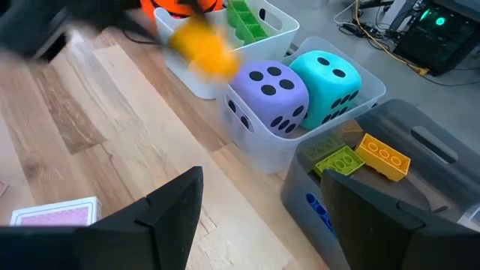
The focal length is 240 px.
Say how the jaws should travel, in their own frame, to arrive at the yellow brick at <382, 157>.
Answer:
17.0 cm right / 7.9 cm down / 18.4 cm forward.
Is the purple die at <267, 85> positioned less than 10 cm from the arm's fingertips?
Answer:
No.
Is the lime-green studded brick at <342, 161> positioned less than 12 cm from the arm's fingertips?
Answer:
No.
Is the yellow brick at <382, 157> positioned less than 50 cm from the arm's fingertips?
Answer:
Yes.
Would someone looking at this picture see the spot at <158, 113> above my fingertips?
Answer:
Yes.
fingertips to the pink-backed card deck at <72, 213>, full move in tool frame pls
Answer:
16.3 cm left / 8.7 cm down / 8.5 cm forward.
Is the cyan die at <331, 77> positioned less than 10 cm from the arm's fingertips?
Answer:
No.
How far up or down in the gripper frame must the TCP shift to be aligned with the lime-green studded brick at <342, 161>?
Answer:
8.4 cm down.
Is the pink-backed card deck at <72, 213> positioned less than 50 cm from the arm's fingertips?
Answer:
Yes.
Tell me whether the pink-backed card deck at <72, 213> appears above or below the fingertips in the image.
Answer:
Below.
